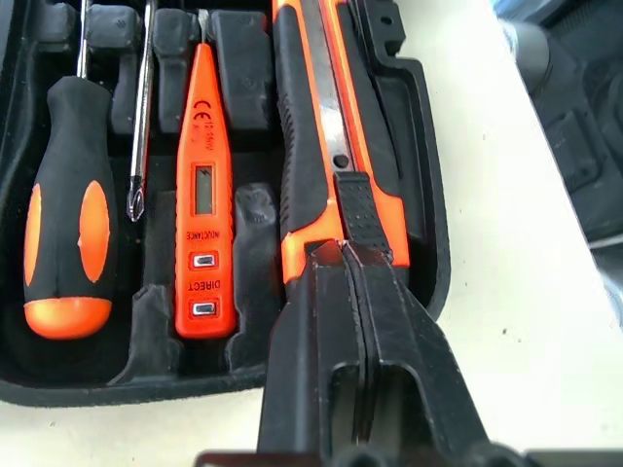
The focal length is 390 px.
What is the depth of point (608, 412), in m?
0.139
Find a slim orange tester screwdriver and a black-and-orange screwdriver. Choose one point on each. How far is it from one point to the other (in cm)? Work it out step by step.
Slim orange tester screwdriver: at (201, 198), depth: about 12.0 cm
Black-and-orange screwdriver: at (66, 249), depth: about 10.7 cm
Offset in the image plane: about 3.8 cm
Depth offset = 12.0 - 10.7 = 1.3 cm
Straight-line distance = sqrt(offset in the image plane^2 + depth offset^2) = sqrt(3.8^2 + 1.3^2) = 4.0 cm
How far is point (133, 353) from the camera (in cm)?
10.3
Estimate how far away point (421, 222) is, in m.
0.125
